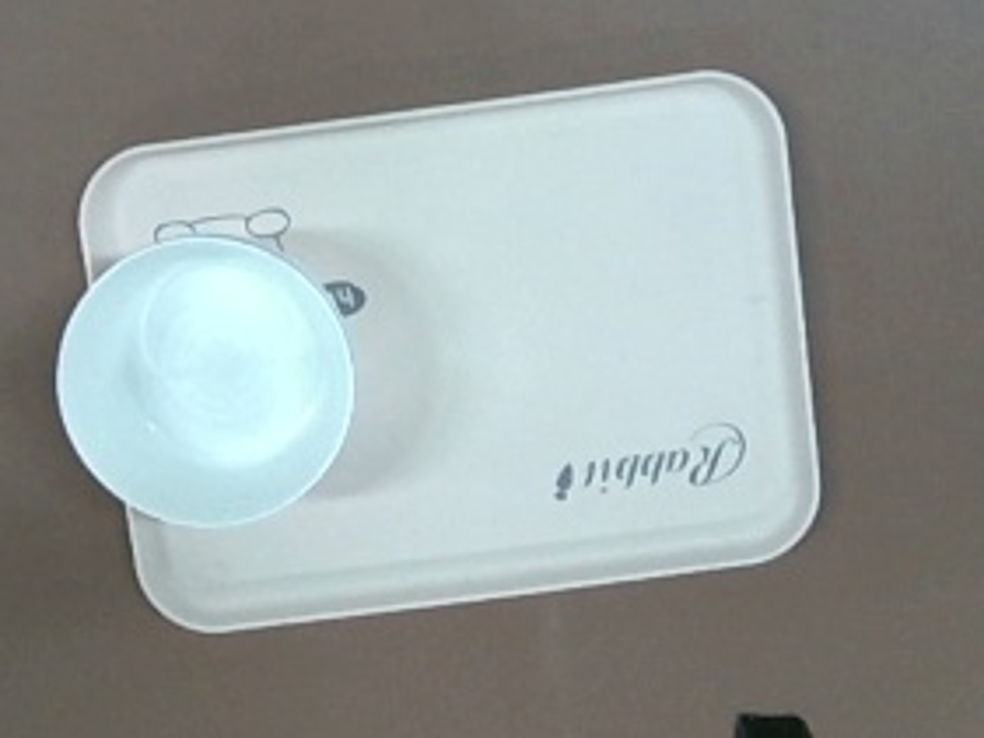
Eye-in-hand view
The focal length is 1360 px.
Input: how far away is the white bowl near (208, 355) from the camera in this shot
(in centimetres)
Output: 58.1 cm
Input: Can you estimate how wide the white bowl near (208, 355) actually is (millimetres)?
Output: 119 mm
